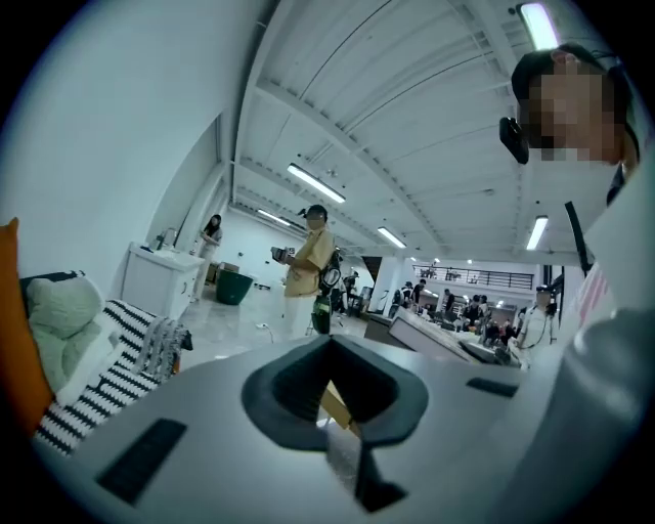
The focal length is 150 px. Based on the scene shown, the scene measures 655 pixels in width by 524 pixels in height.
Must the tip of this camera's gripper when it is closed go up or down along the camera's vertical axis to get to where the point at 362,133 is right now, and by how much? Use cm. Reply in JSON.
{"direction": "up", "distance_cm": 154.4}

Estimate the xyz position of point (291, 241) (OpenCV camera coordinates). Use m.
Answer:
(-1.142, -0.595, 4.854)

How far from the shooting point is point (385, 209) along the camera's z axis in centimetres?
300.8

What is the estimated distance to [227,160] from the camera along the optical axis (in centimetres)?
209.5

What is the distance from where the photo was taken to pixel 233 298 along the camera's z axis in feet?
8.150

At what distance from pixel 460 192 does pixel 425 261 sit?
260.7 centimetres

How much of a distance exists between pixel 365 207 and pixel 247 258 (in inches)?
140.41

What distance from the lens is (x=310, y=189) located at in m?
3.064

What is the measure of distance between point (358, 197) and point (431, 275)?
10.068 feet

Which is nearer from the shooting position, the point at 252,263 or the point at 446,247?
the point at 446,247

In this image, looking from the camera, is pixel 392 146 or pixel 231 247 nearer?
pixel 392 146

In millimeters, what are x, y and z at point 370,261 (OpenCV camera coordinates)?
(1374, 59, 4738)

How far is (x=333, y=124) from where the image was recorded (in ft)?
4.817

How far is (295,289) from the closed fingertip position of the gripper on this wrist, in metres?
1.125

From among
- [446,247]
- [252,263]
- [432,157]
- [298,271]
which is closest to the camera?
[298,271]

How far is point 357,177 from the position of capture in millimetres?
2338

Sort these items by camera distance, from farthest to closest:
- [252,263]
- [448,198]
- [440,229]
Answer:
[252,263], [440,229], [448,198]

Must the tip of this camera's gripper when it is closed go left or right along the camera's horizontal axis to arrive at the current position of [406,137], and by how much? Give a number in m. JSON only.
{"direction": "right", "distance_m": 0.890}

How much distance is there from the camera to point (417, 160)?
5.305ft

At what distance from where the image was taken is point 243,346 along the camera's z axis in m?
1.426

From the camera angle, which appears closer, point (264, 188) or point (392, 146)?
point (392, 146)

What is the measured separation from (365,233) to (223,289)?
364.8 cm

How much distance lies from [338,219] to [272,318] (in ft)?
8.793

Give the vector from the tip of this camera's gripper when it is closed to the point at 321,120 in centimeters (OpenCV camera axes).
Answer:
(-6.5, -161.7, 128.2)

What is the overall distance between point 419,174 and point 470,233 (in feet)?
6.891

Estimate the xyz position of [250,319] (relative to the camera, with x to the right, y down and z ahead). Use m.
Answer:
(-1.222, 0.962, 2.236)

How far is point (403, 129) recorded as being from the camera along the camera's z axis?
1280 millimetres
